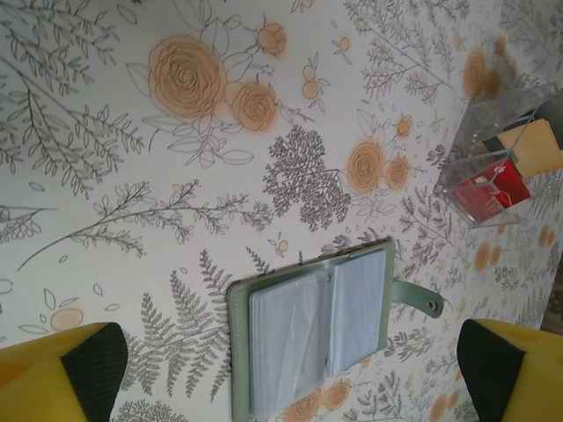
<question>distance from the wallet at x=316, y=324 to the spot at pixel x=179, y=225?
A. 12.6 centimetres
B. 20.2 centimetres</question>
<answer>A. 12.6 centimetres</answer>
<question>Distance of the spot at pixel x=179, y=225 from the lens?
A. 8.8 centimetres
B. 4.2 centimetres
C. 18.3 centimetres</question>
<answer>C. 18.3 centimetres</answer>
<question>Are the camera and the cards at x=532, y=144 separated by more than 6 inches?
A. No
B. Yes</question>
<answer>B. Yes</answer>
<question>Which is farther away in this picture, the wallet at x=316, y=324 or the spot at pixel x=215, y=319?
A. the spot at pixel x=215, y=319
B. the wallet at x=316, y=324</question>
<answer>B. the wallet at x=316, y=324</answer>
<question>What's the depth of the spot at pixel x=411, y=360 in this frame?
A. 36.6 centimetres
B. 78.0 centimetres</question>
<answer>A. 36.6 centimetres</answer>
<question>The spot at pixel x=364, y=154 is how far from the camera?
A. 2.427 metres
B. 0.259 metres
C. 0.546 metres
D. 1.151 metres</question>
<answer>B. 0.259 metres</answer>
